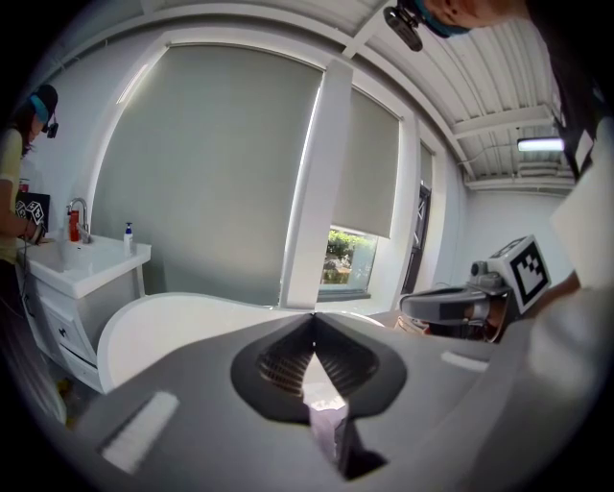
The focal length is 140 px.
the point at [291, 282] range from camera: 83 cm
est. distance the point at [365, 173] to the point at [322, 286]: 109 cm
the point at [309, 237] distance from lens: 84 cm
